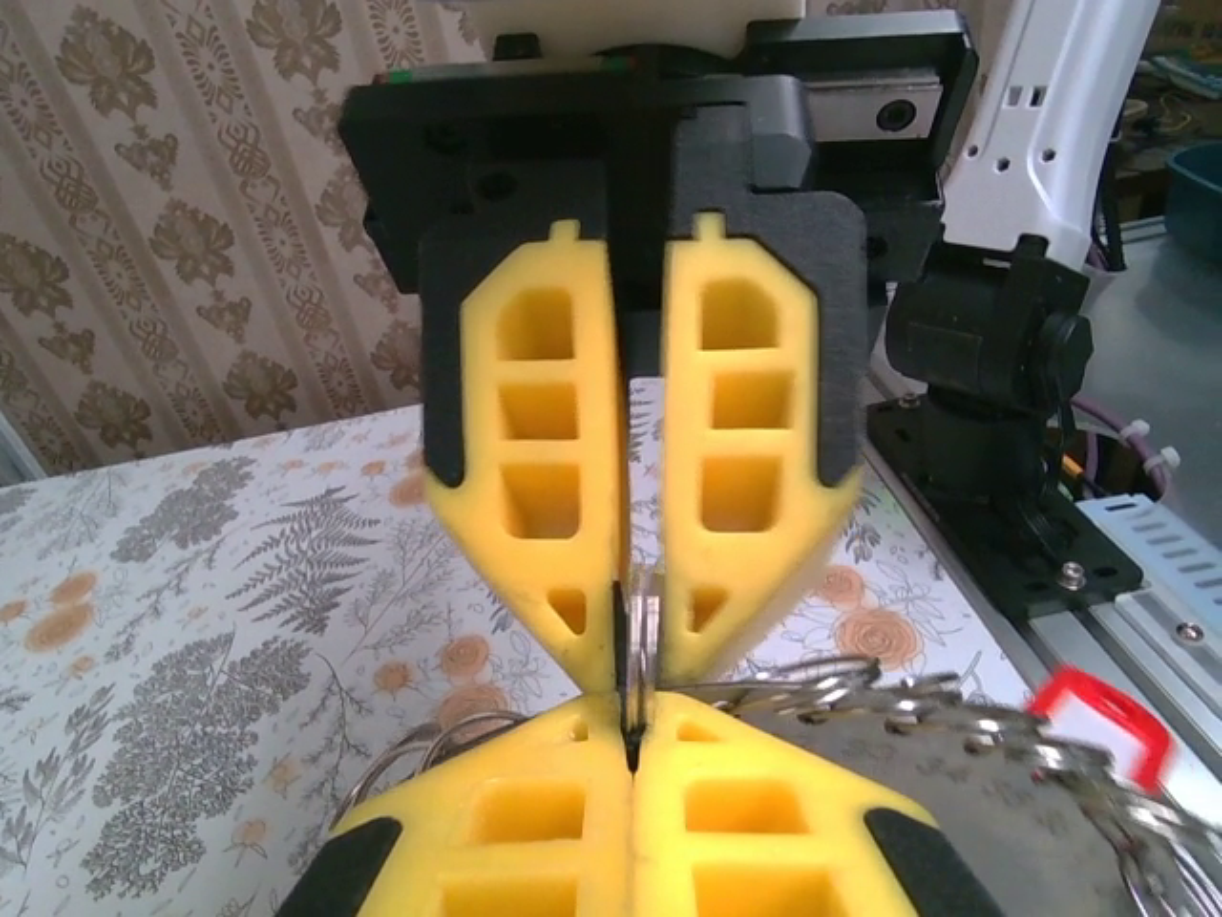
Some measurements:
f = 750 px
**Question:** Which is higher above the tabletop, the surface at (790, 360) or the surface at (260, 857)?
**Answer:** surface at (790, 360)

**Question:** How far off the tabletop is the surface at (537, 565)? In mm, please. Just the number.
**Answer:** 228

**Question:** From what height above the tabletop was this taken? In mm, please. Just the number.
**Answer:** 291

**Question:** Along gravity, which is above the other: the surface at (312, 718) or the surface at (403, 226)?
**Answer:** surface at (403, 226)

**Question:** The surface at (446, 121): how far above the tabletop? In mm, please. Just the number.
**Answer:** 276

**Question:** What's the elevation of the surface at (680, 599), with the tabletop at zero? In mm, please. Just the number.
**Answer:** 223

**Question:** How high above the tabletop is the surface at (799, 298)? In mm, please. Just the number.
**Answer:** 250

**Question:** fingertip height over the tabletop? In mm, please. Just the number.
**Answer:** 211

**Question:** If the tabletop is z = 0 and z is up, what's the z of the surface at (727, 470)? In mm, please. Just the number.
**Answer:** 233

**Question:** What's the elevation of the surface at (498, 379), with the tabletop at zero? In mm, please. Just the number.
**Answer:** 247

